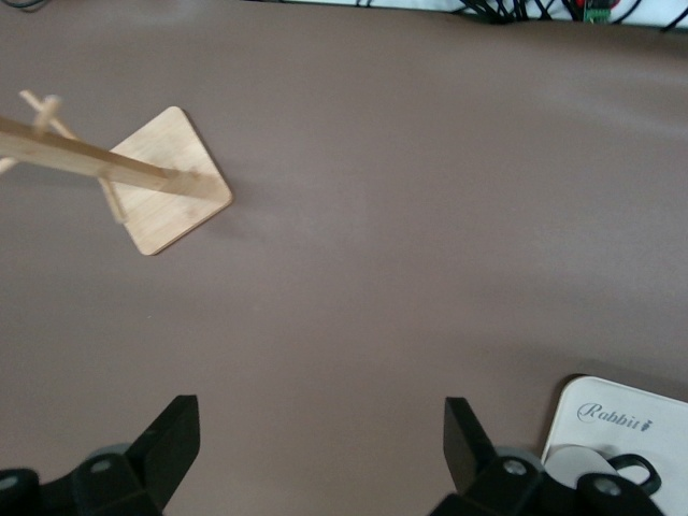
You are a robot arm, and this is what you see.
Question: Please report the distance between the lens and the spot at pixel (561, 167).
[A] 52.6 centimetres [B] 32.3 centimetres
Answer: A

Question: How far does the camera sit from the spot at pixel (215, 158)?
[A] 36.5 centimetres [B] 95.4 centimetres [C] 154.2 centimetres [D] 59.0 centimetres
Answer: D

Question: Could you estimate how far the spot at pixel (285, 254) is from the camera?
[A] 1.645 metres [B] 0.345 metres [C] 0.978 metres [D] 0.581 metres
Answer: D

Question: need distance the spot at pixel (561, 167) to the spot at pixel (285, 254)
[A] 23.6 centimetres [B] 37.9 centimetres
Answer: B

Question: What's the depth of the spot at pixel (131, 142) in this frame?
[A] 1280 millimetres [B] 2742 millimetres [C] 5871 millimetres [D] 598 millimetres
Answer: D

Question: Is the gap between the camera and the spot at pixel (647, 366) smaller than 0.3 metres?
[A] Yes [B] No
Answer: B

